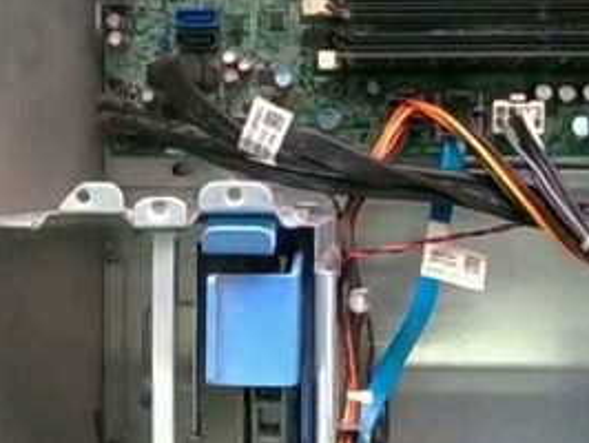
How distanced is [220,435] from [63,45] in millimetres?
161

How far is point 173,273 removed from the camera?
0.21m

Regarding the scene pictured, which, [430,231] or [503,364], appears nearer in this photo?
[430,231]

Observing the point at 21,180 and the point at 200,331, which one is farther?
the point at 21,180

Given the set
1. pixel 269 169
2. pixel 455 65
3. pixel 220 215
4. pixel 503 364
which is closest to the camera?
pixel 220 215

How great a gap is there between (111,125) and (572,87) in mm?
172

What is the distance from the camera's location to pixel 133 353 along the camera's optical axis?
1.206ft

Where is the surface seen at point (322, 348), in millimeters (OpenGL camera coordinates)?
(7, -31, -216)

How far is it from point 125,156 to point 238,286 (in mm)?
165

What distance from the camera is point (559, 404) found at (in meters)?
0.36

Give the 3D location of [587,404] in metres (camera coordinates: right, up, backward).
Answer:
(0.120, -0.075, -0.355)

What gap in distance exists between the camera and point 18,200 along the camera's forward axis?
272 mm

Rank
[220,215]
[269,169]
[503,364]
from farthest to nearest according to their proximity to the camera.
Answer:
[503,364], [269,169], [220,215]

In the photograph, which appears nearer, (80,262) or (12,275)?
(12,275)

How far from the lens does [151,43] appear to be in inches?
13.67

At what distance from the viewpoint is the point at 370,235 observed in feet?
1.01

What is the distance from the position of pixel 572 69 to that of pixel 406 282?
0.349ft

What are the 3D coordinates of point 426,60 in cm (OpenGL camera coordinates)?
(4.8, 5.8, -31.3)

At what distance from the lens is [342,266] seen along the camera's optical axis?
0.925 feet

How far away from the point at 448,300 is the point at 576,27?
0.12 metres

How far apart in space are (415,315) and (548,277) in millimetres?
85

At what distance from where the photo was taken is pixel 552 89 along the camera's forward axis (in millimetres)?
329

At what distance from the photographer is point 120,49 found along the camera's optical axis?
34.6 cm
